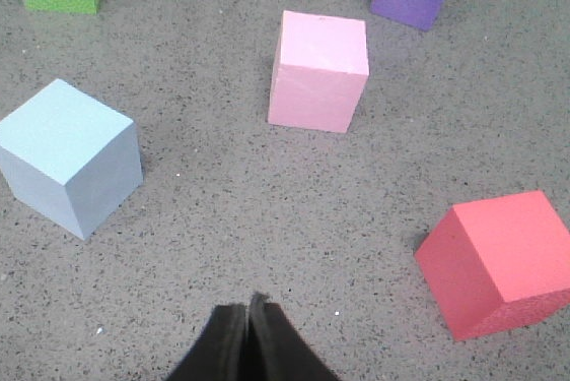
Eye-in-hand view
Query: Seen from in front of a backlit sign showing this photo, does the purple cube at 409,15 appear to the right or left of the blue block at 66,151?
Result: Right
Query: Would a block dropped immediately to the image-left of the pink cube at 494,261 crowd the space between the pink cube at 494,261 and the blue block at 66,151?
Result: Yes
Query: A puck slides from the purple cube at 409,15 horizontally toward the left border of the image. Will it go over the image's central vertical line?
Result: Yes
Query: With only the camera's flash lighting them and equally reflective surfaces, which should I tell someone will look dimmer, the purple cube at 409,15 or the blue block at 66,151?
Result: The purple cube
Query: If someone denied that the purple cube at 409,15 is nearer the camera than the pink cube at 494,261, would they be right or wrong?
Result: Right
